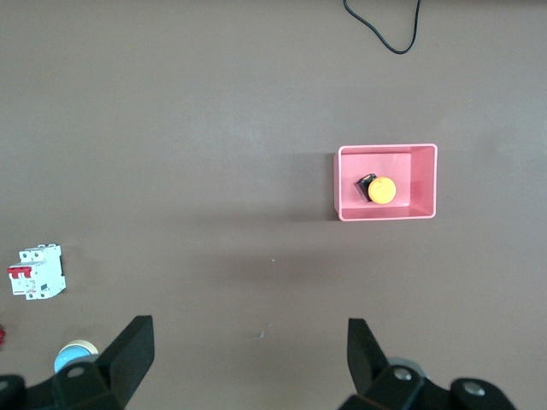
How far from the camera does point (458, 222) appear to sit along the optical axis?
559 mm

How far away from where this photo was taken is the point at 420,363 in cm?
58.4

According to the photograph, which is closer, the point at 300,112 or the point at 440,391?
the point at 440,391

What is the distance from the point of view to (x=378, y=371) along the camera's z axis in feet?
0.37

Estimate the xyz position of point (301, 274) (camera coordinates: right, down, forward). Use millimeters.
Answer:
(43, 116, 560)

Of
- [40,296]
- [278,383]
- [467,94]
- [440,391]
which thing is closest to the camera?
[440,391]

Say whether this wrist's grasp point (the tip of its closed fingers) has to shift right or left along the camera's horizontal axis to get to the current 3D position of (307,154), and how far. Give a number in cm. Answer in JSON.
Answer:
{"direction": "right", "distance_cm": 6.2}

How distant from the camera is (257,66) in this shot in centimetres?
52.0

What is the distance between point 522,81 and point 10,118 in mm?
824

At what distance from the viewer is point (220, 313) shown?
1.846ft

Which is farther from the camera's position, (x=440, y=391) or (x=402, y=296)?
(x=402, y=296)

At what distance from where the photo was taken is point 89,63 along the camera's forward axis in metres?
0.51

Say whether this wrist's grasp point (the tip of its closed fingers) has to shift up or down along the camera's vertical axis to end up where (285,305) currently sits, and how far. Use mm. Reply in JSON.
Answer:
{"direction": "down", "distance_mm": 110}

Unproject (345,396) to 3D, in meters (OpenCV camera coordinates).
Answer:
(0.126, 0.342, 0.588)

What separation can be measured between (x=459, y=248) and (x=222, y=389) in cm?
48.1

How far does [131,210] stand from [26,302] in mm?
239

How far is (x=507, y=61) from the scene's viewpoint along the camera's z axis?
531 mm

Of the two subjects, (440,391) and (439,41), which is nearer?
(440,391)

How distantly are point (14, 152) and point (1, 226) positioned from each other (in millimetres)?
124

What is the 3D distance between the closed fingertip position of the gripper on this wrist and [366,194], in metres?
0.39

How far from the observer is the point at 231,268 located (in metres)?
0.56

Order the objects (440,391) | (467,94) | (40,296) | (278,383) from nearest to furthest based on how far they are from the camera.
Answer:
(440,391) → (40,296) → (467,94) → (278,383)

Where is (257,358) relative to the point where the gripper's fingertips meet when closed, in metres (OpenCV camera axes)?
(-0.021, 0.205, 0.410)

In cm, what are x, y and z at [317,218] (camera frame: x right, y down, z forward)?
(6.9, 2.0, 55.1)

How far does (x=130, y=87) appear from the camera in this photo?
0.52 metres

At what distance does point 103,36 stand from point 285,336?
0.57 meters

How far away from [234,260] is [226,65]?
0.32 m
